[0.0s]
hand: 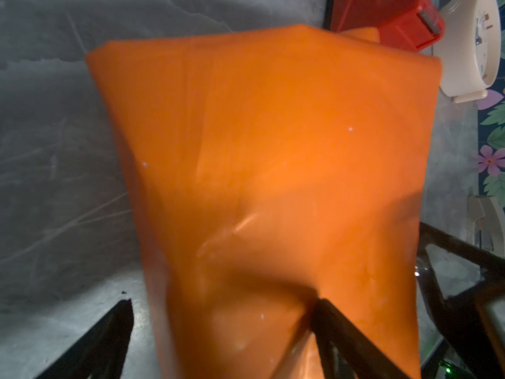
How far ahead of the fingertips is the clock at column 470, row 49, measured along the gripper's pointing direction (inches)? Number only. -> 10.1
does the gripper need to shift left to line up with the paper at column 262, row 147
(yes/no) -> no
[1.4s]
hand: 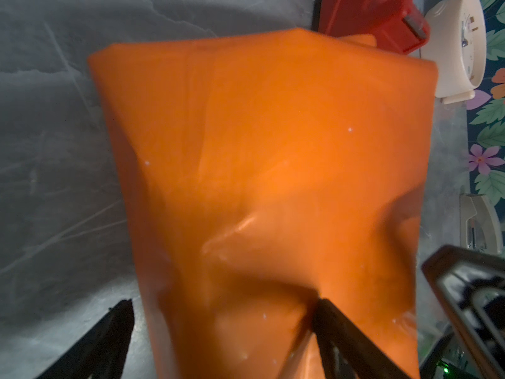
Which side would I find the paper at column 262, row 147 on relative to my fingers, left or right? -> right
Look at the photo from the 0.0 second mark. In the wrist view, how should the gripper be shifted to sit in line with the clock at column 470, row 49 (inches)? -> right by 12.6; up by 4.6
